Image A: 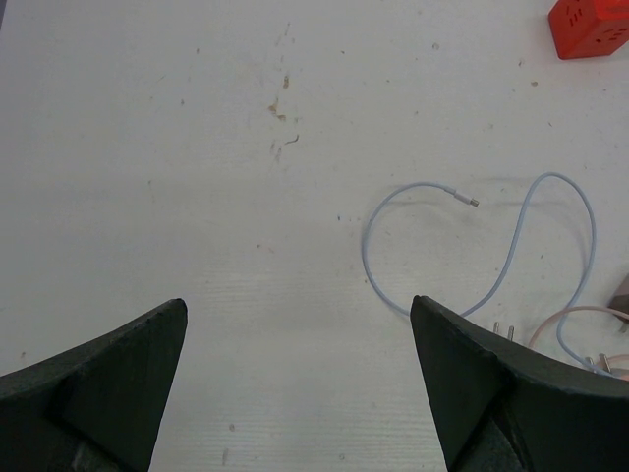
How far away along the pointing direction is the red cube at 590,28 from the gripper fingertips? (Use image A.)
Close to 11.8 inches.

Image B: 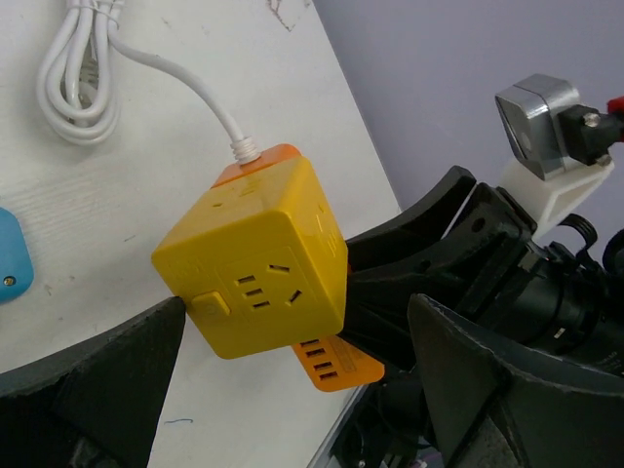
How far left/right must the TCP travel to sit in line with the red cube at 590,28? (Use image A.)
Something like 10.3 inches right.

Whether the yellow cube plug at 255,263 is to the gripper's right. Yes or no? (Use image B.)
No

